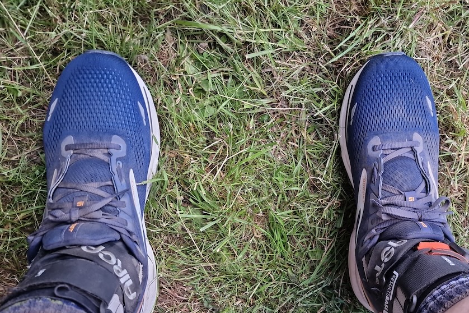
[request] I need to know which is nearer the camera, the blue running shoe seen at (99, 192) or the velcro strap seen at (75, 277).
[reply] the velcro strap
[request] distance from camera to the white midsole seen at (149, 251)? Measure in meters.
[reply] 0.521 m
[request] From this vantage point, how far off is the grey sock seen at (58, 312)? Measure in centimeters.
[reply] 36.8 cm
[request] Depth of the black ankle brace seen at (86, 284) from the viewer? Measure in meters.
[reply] 0.397 m
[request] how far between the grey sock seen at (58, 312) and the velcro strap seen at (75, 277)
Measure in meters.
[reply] 0.037 m
